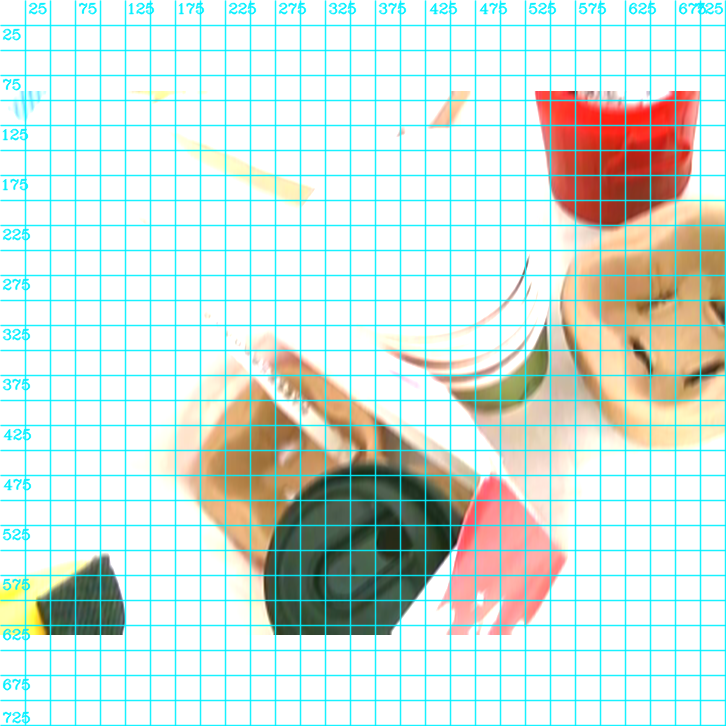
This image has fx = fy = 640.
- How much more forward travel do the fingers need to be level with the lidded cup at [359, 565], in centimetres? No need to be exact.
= 12
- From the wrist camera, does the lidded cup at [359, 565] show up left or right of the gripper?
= left
